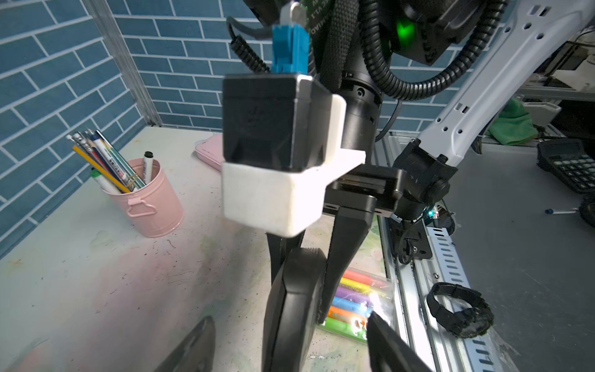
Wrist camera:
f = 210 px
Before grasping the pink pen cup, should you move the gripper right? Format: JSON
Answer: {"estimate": false}
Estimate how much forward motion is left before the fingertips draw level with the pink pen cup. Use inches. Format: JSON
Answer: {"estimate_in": 9.9}
